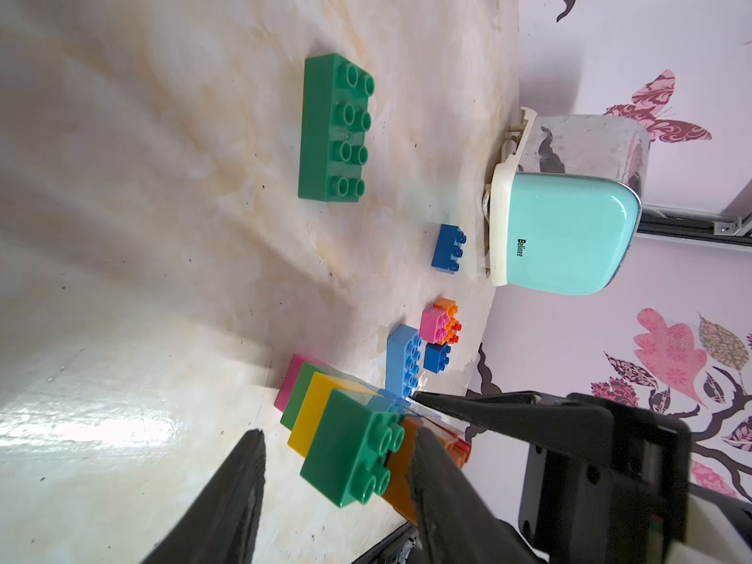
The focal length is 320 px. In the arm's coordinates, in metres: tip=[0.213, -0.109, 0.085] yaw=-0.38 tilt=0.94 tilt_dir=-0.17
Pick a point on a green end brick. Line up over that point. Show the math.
Green end brick: pixel (351, 450)
Going straight down, the gripper lands at: (198, 363)
Offset right in the picture ~ 0.012 m
Offset up in the picture ~ -0.012 m
Picture right, in the arm's axes = (cos(yaw), sin(yaw)) = (cos(-0.38), sin(-0.38)) = (0.929, -0.371)
Picture up, in the arm's axes = (-sin(yaw), cos(yaw)) = (0.371, 0.929)
Move = offset right * picture right + offset up * picture up = 0.012 * (0.929, -0.371) + (-0.012) * (0.371, 0.929) = (0.007, -0.016) m
New position = tip + move = (0.213, -0.109) + (0.007, -0.016) = (0.220, -0.125) m
Length of the move = sqrt(0.007**2 + (-0.016)**2) = 0.017 m
Lined up before the move (within 0.02 m)? 0.017 < 0.02, so yes
